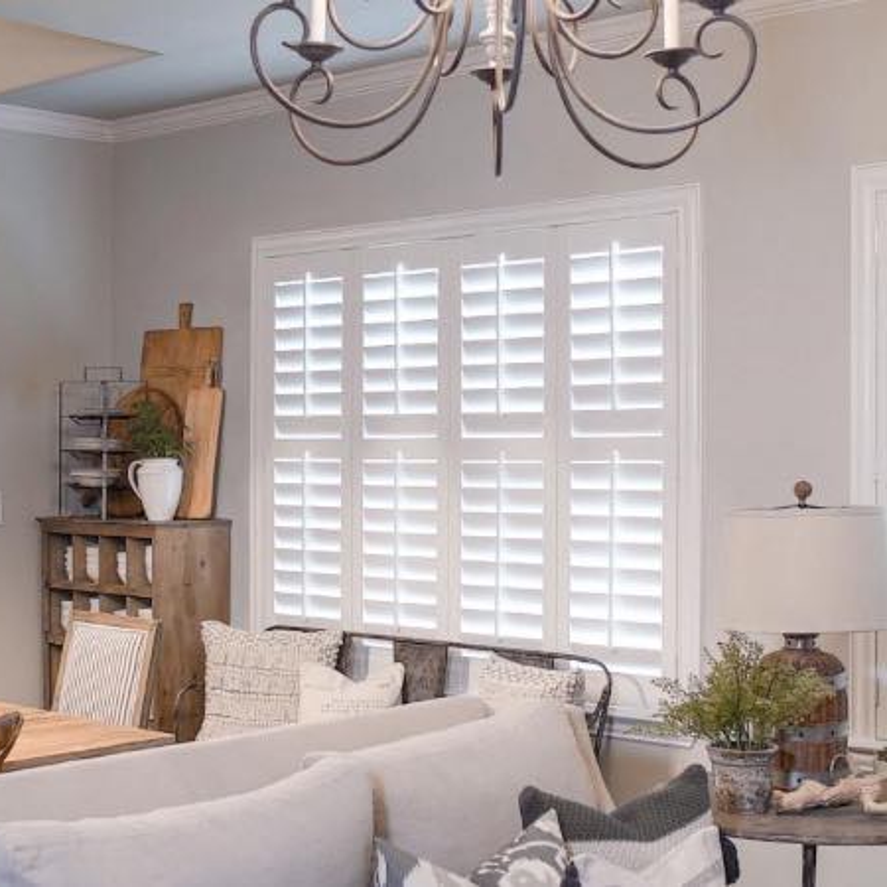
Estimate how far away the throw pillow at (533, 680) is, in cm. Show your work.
Edge pixels: (468, 674), (583, 686)
True size ≈ 28.2 cm
Apparent size = √((583 - 468)² + (686 - 674)²) = 116 px
Focal length ≈ 1710 px
Distance = focal length × true size / apparent size = 1710 × 28.2 / 116 = 415.7 cm
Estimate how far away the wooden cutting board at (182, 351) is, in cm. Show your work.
Edge pixels: (183, 302), (183, 402)
True size ≈ 31.3 cm
Apparent size = 402 - 302 = 100 px
Distance = focal length × true size / apparent size = 1710 × 31.3 / 100 = 535.2 cm
